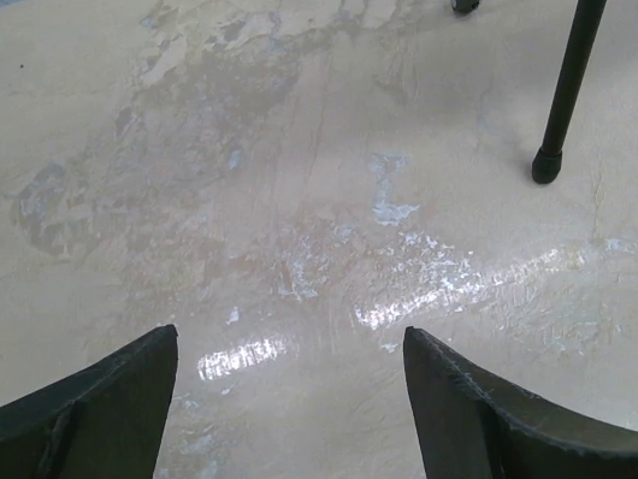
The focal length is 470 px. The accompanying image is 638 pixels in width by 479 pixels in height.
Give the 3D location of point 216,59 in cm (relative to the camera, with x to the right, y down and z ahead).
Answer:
(-8.3, -14.5, 38.3)

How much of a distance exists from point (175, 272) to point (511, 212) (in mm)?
245

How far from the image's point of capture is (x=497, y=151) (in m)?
0.349

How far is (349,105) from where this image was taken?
1.198 feet

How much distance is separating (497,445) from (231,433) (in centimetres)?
26.7

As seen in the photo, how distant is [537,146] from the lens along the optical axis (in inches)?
13.69

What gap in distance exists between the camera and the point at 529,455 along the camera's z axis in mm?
64

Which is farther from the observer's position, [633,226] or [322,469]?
[633,226]

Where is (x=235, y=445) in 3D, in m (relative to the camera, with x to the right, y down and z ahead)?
(-0.056, 0.137, 0.305)

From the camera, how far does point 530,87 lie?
360 millimetres

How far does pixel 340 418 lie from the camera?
1.005 ft

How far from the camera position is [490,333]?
0.315m

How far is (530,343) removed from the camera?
0.312m

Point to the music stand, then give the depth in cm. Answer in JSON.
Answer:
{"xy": [566, 86], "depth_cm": 27.6}

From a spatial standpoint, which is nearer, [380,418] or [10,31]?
[380,418]

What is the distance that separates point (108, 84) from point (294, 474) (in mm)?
331

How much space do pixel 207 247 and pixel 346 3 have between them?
22.9cm

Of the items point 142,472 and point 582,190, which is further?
point 582,190
